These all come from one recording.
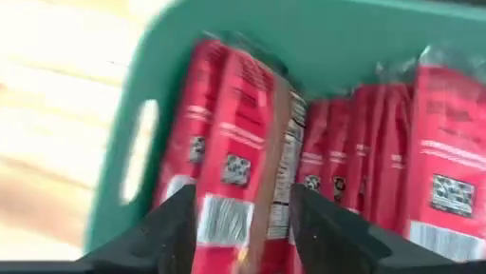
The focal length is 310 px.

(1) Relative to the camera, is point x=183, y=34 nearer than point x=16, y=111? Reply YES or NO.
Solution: YES
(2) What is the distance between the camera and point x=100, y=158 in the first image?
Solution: About 27.8 cm from the camera.
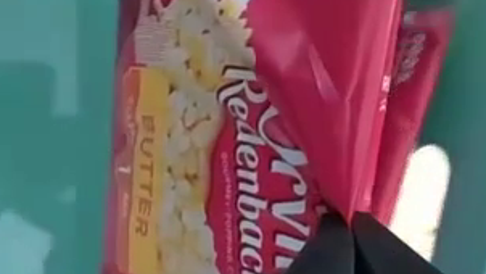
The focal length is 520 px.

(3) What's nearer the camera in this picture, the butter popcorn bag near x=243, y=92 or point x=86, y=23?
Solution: It looks like the butter popcorn bag near x=243, y=92 is nearer.
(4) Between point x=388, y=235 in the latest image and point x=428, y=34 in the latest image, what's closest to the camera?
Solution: The nearer one is point x=388, y=235 in the latest image.
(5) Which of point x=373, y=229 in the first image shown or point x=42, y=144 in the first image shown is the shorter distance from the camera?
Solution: It's point x=373, y=229 in the first image shown.
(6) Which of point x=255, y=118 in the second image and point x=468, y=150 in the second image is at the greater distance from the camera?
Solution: Looks like point x=468, y=150 in the second image.
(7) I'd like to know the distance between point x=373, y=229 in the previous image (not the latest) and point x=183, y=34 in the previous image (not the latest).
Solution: Around 15.6 cm.
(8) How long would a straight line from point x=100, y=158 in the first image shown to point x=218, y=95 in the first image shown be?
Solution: Just about 15.4 cm.
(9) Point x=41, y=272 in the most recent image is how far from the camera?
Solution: I'd estimate 21.5 cm.
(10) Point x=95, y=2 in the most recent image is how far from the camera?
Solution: Close to 21.8 cm.
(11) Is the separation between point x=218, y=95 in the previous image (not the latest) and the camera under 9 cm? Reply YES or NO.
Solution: NO
